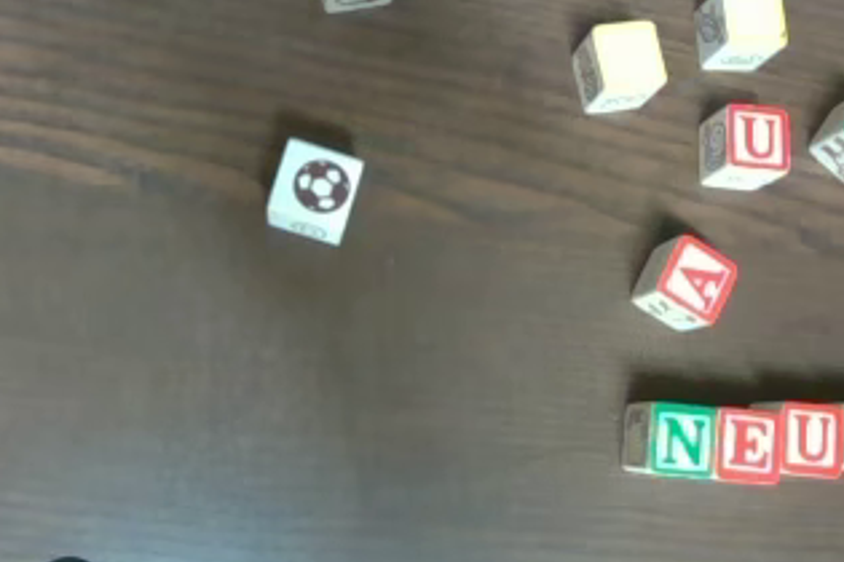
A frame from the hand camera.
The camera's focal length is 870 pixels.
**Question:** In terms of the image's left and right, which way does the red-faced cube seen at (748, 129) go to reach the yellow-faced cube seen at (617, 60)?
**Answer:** left

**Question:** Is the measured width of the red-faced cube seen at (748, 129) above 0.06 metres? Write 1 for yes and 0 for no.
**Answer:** 0

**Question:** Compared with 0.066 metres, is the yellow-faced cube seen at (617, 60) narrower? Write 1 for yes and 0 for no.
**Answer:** 1

